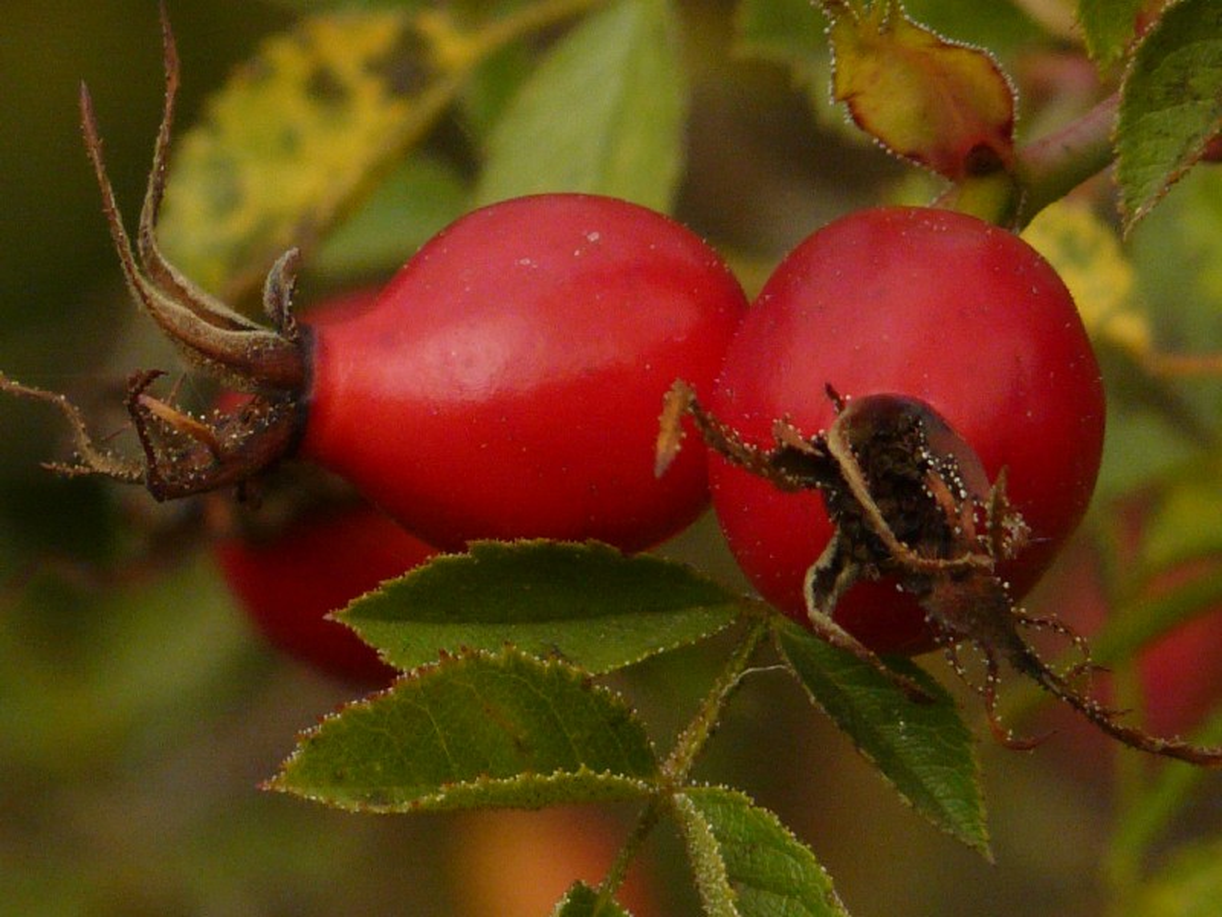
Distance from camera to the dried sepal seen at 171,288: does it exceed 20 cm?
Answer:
no
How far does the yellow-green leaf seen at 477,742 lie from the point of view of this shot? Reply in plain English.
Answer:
The camera is 9.7 cm from the yellow-green leaf seen at 477,742.
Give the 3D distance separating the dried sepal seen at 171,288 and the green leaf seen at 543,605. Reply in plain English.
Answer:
Close to 1.9 cm.
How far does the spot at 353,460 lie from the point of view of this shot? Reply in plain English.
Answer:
That's 10.5 cm.
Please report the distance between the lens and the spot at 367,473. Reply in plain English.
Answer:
The depth is 10.5 cm.
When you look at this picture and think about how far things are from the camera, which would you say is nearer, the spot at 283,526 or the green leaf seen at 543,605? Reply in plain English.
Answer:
the green leaf seen at 543,605
